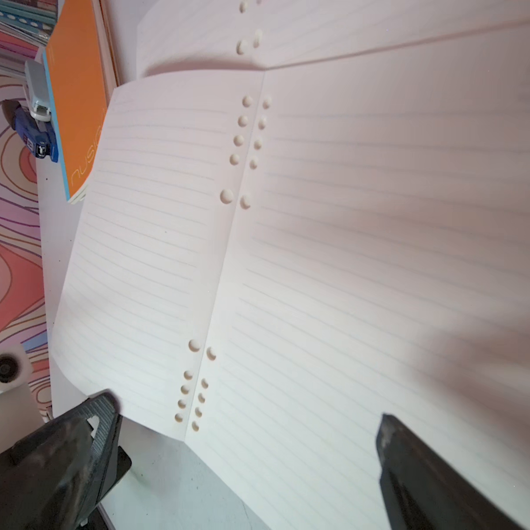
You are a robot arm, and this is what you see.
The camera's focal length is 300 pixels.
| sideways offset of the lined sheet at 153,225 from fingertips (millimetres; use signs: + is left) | 58 |
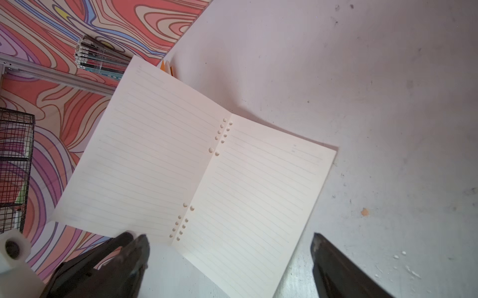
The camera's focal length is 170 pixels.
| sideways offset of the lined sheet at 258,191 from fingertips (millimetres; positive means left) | -35 |
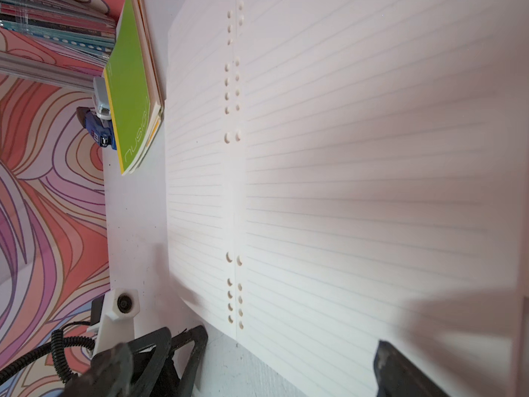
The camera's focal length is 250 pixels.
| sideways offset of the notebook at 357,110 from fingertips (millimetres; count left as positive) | -46 |
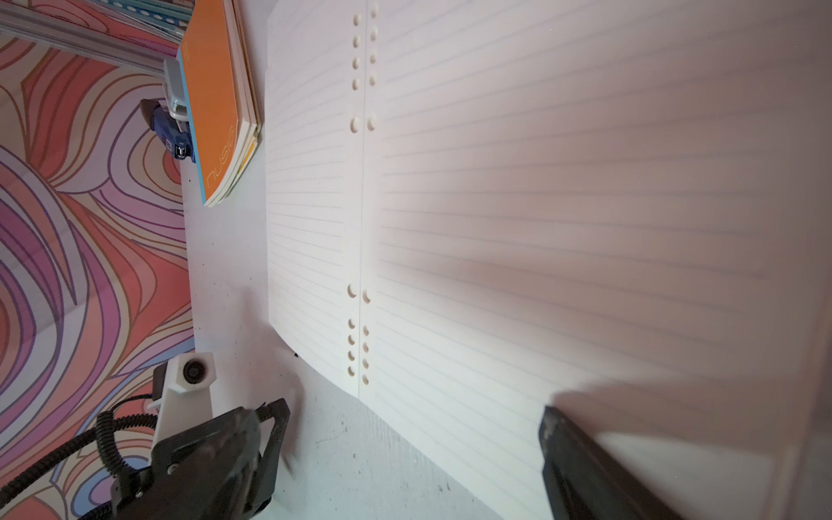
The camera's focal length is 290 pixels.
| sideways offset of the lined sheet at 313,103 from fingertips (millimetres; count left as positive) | 62 |
